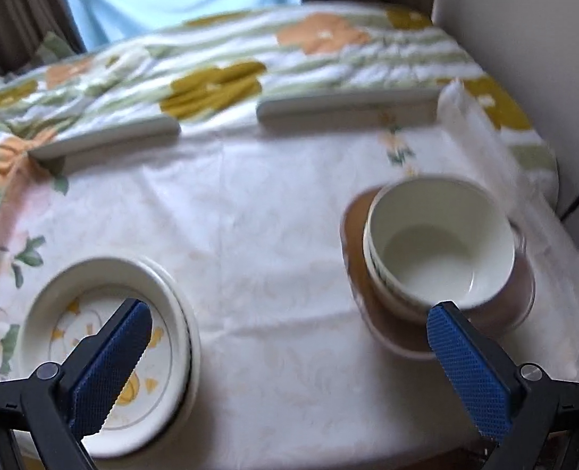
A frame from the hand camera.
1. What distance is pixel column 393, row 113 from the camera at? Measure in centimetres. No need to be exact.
approx. 41 centimetres
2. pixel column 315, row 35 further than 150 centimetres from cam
no
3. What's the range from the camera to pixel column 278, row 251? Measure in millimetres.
approx. 310 millimetres
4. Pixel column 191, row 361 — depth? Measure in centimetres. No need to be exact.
approx. 22 centimetres
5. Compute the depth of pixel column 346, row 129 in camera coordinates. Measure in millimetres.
approx. 393 millimetres
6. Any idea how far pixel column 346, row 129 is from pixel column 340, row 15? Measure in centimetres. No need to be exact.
approx. 88 centimetres
